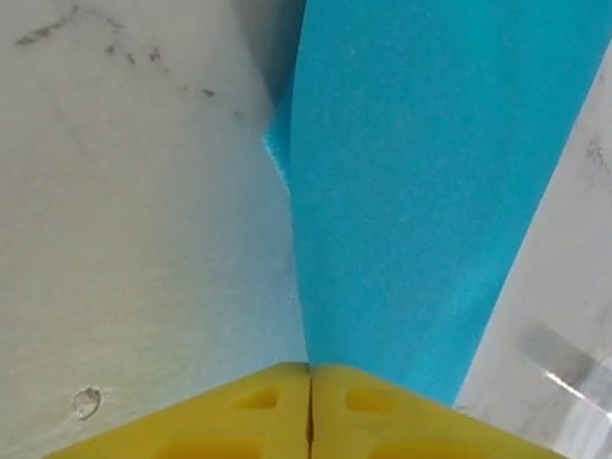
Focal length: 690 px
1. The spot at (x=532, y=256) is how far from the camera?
18.8 centimetres
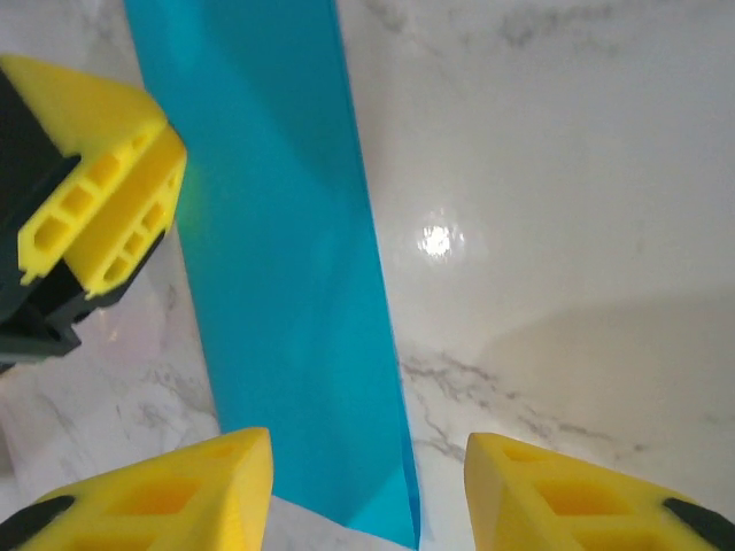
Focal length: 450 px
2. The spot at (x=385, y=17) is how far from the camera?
10.5 centimetres
